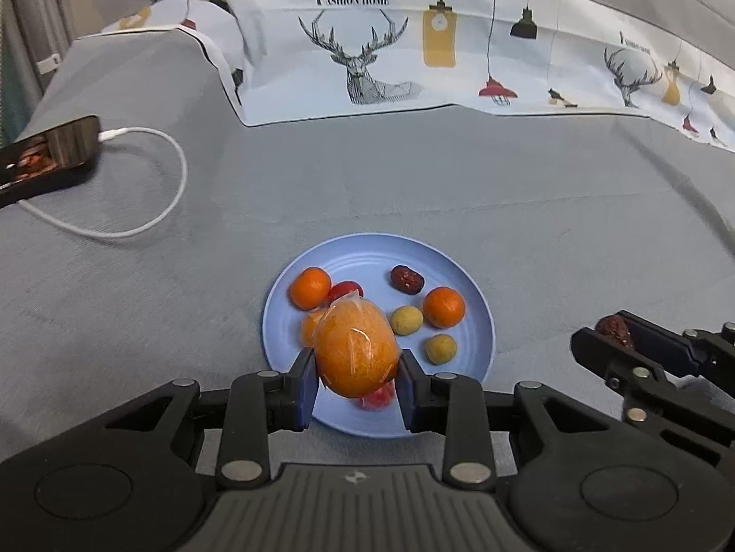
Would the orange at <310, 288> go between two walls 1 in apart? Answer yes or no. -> No.
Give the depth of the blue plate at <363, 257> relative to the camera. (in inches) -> 14.9 in.
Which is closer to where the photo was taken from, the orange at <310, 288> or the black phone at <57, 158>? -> The black phone.
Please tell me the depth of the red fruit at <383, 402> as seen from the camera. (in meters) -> 0.282 m.
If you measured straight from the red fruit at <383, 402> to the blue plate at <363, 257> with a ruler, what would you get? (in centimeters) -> 14.7 cm.
